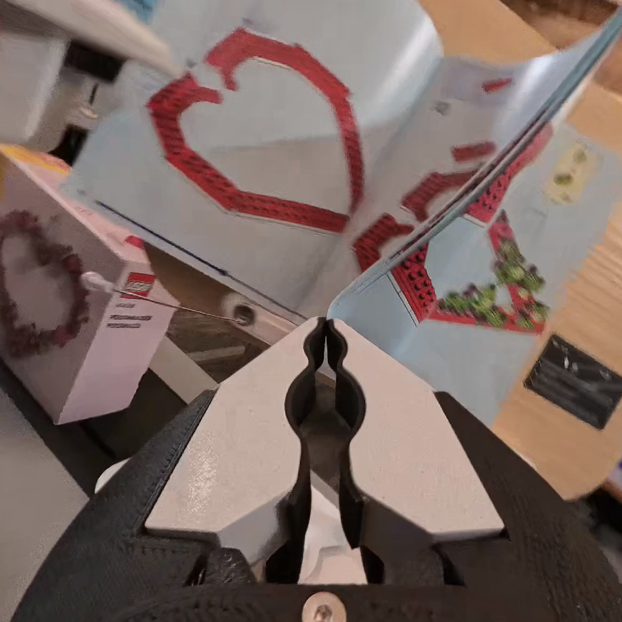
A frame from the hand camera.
[INFO] camera depth of the point at [483, 553]: 56 millimetres
[INFO] the point at [142, 381] vs the point at [141, 174] nearer: the point at [141, 174]
[INFO] the point at [425, 400]/the point at [225, 129] farther from lens: the point at [225, 129]
[INFO] range to the point at [473, 336]: 201 millimetres
